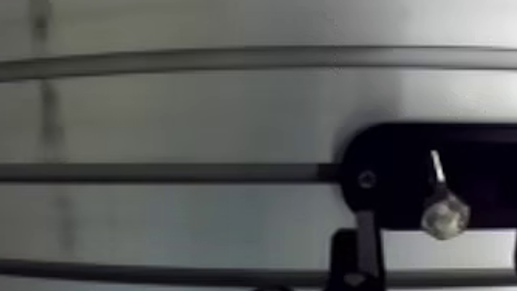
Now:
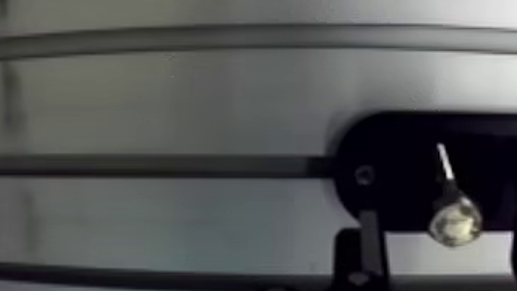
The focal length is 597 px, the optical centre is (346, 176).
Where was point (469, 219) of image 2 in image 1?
[456, 214]
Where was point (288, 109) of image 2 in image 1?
[299, 121]
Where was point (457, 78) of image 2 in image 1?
[449, 92]
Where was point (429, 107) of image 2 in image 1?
[424, 118]
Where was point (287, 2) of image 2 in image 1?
[297, 26]
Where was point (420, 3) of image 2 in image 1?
[415, 26]
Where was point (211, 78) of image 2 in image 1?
[230, 94]
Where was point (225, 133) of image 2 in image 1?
[243, 143]
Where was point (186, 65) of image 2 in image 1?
[208, 83]
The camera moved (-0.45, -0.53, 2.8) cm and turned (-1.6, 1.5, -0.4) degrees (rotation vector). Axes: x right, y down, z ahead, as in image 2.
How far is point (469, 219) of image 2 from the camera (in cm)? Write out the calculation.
Same point in image 1: (456, 214)
Lens distortion: small
With the camera's turn undone = (456, 214) rotated by (1.6, -1.5, 0.4) degrees = (440, 198)
Disparity in x = 440 - 469 = -29 px
Pixels from centre = 440 - 346 = 94 px
Depth = (focal length * move right - pixels from centre * move ahead) / disparity = (597 * (-0.45) - 94 * 2.8) / (-29) = (-268.65 - 263.2) / (-29) = -531.85 / (-29) = 18.3 cm
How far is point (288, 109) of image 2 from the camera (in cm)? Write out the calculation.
Same point in image 1: (299, 121)
Lens distortion: small
With the camera's turn undone = (299, 121) rotated by (1.6, -1.5, 0.4) degrees = (284, 104)
Disparity in y = 104 - 109 = -5 px, too small to triangulate
Depth: about 22.1 cm
